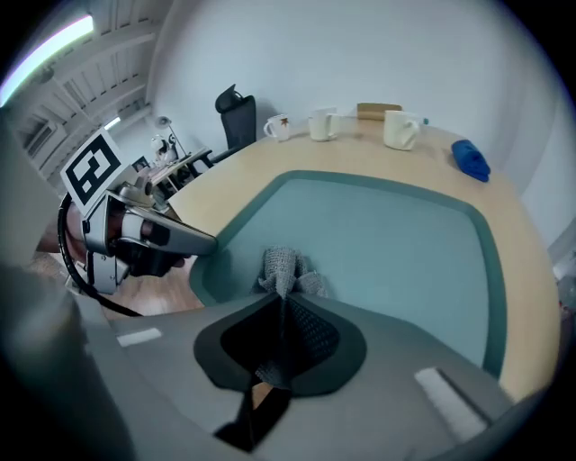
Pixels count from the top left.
Question: How far do you reckon the cloth seen at column 281, row 269 is from the tray seen at column 387, row 235?
[a] 74 mm
[b] 46 mm
[c] 118 mm
[d] 189 mm
Answer: c

Question: Work out how far the cloth seen at column 281, row 269 is from the camera's viewpoint.
[a] 459 mm
[b] 57 mm
[c] 114 mm
[d] 229 mm
Answer: c

Question: Which of the tray seen at column 387, row 235 or pixel column 205, row 119 is the shorter distance from the camera?
[a] the tray seen at column 387, row 235
[b] pixel column 205, row 119
Answer: a

Question: How far from the camera would you say pixel column 275, row 168 is?
[a] 441 mm
[b] 302 mm
Answer: b

Question: From where the camera is, is pixel column 241, row 248 the more distant one compared to pixel column 230, row 106?
[a] Yes
[b] No
Answer: b

Question: Can you tell how far pixel column 195, row 266 is from the camera?
[a] 145 mm
[b] 309 mm
Answer: a

Question: Based on this photo, what's the distance between pixel column 205, row 119 and pixel column 241, row 248?
[a] 1056 mm
[b] 9265 mm
[c] 2178 mm
[d] 4492 mm
Answer: c

Question: Check the photo: how much farther is pixel column 229, row 289 than pixel column 385, row 275?
[a] 26 mm
[b] 14 mm
[c] 8 mm
Answer: a

